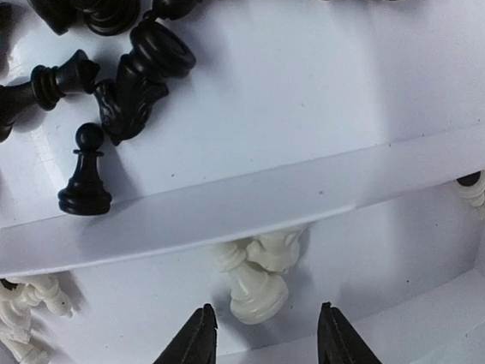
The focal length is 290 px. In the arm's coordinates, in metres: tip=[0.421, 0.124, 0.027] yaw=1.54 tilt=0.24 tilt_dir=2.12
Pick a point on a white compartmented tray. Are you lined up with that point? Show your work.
White compartmented tray: pixel (317, 110)
Where the gripper would land: (262, 303)
Offset right in the picture ≈ 0.017 m
Offset up in the picture ≈ 0.071 m
Picture right, in the arm's axes = (cos(yaw), sin(yaw)) = (cos(1.54), sin(1.54)) = (0.031, 1.000)
Picture up, in the arm's axes = (-sin(yaw), cos(yaw)) = (-1.000, 0.031)
Move = offset right × picture right + offset up × picture up = 0.017 × (0.031, 1.000) + 0.071 × (-1.000, 0.031) = (-0.070, 0.019) m
New position = tip + move = (0.421, 0.124) + (-0.070, 0.019) = (0.351, 0.143) m
Length of the move = √((-0.070)² + 0.019²) = 0.073 m
Lined up (within 0.02 m)? 0.073 ≥ 0.02, so no
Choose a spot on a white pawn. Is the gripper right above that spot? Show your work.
White pawn: pixel (260, 294)
Where the gripper would land: (262, 303)
Offset right in the picture ≈ -0.002 m
Offset up in the picture ≈ 0.015 m
Picture right, in the arm's axes = (cos(yaw), sin(yaw)) = (cos(1.54), sin(1.54)) = (0.031, 1.000)
Picture up, in the arm's axes = (-sin(yaw), cos(yaw)) = (-1.000, 0.031)
Move = offset right × picture right + offset up × picture up = -0.002 × (0.031, 1.000) + 0.015 × (-1.000, 0.031) = (-0.015, -0.002) m
New position = tip + move = (0.421, 0.124) + (-0.015, -0.002) = (0.406, 0.122) m
Length of the move = √((-0.015)² + (-0.002)²) = 0.015 m
Lined up (within 0.02 m)? 0.015 < 0.02, so yes
